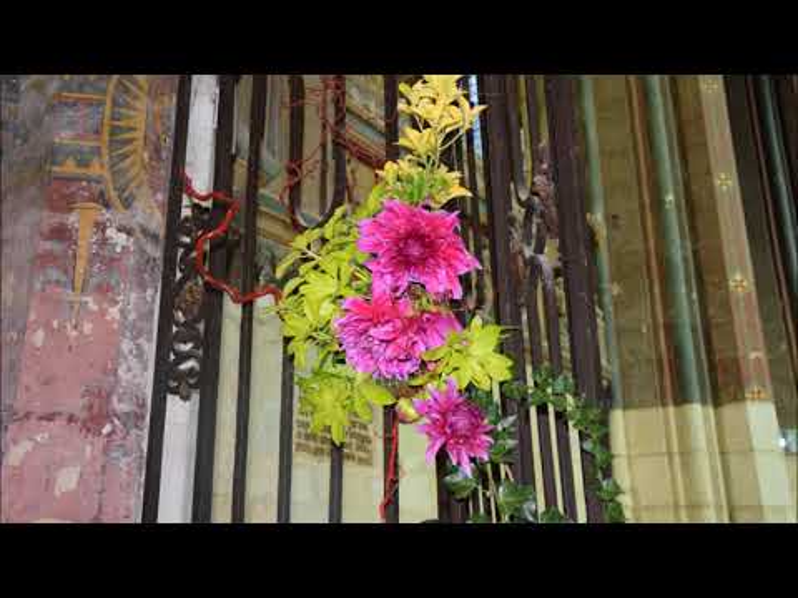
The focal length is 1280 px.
Compute the norm of the vector from the black iron bar seen at column 338, row 201 to the green foliage sprig seen at column 506, row 450.
Options: 0.2m | 0.5m | 0.3m | 0.1m
0.5m
Is the metal gate seen at column 506, row 288 more than 0.99m wide, edge to edge?
Options: No | Yes
No
Would you mind estimating how wide the green foliage sprig seen at column 506, row 450 is?
Options: 0.6m | 0.4m | 0.2m | 1.0m
0.2m
How far apart, point to point, are the metal gate seen at column 506, row 288 and the floral arrangement seen at column 406, row 311?
Options: 0.3m | 1.2m | 0.6m
0.3m
